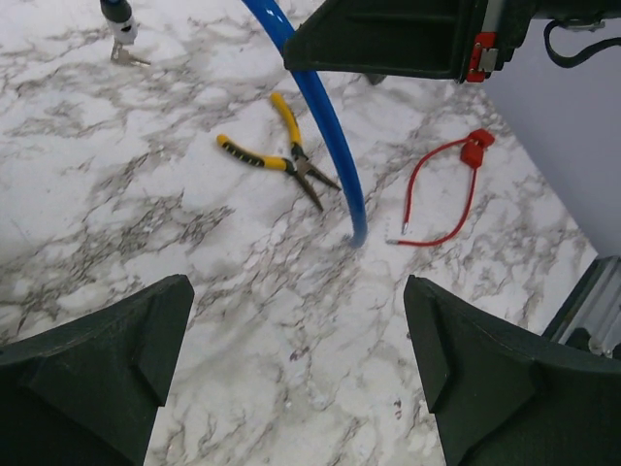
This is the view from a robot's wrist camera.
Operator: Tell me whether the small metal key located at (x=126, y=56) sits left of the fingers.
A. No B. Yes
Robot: B
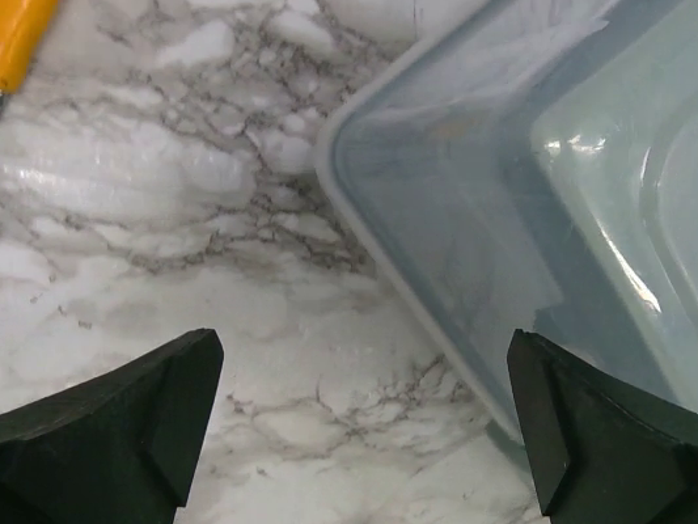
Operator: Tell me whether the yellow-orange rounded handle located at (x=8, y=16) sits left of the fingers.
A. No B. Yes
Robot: B
